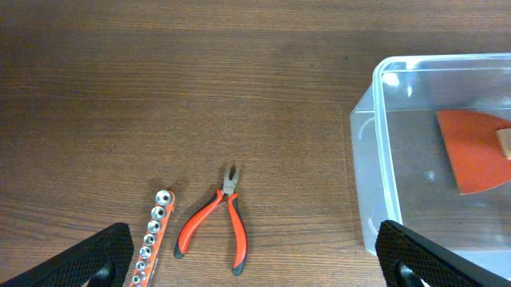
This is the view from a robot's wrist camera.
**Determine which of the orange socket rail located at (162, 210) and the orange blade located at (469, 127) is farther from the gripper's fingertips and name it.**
the orange blade

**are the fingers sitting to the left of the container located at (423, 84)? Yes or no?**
yes

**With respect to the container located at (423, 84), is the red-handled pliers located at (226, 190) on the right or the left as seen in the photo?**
left

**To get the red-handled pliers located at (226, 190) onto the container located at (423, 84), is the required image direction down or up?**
up

